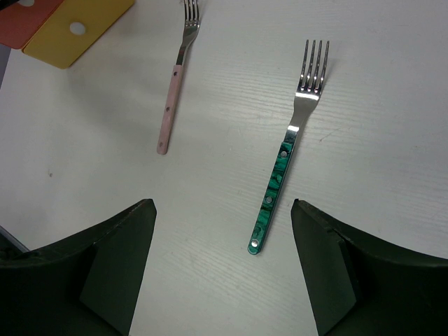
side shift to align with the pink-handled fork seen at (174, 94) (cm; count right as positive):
-6.2
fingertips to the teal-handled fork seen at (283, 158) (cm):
13.3
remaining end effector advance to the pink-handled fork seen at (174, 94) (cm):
21.4
